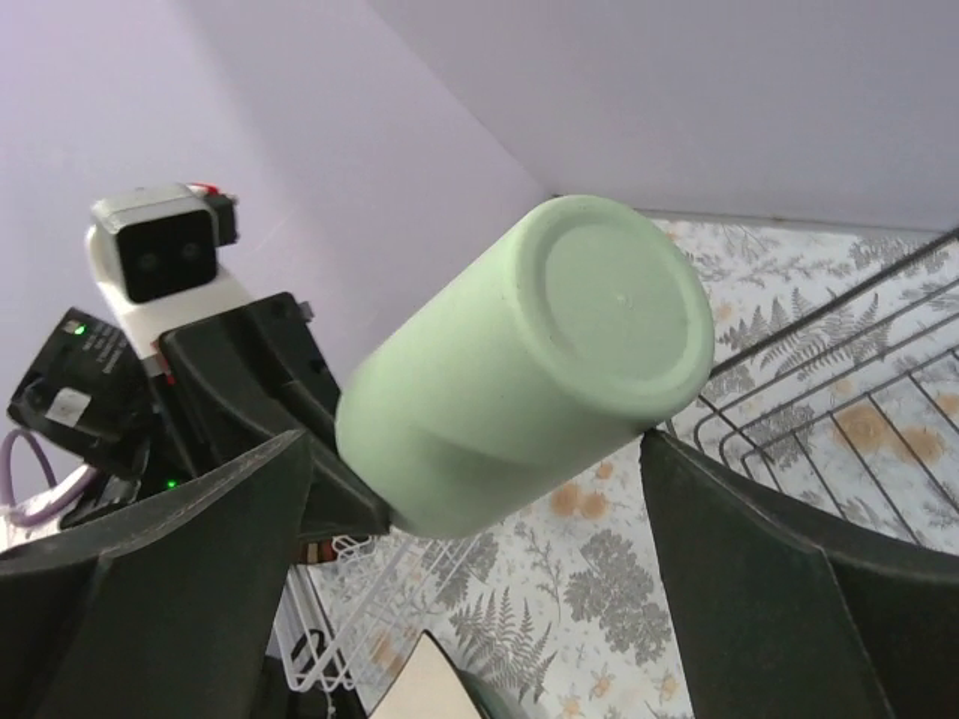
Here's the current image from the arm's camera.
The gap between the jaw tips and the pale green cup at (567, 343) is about 37 millimeters.
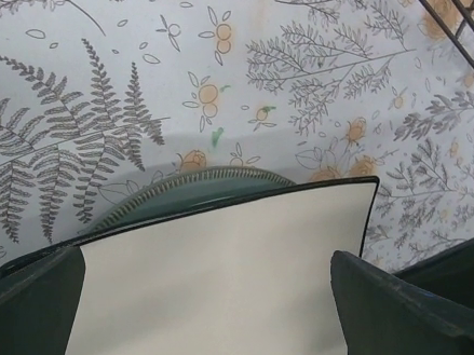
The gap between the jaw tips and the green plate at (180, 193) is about 77 millimeters.
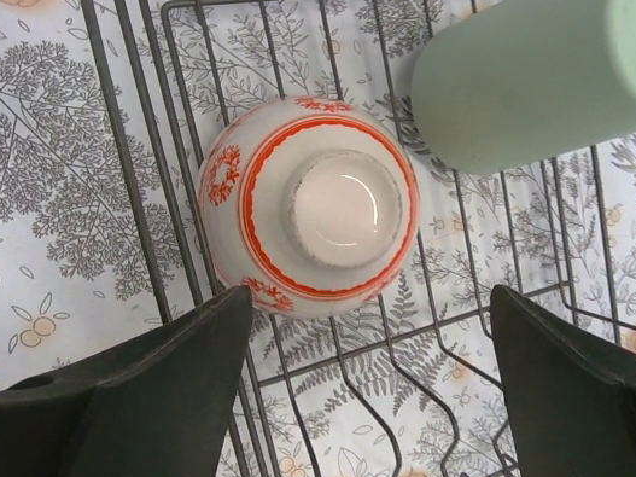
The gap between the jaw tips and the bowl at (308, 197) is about 54 millimeters.
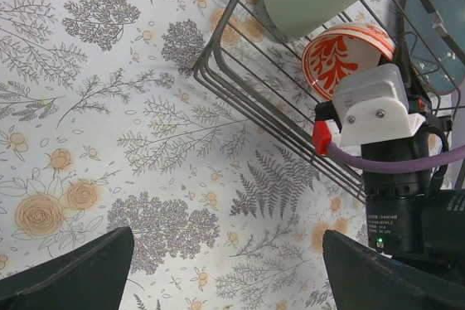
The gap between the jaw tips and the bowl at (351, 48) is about 339 millimeters.
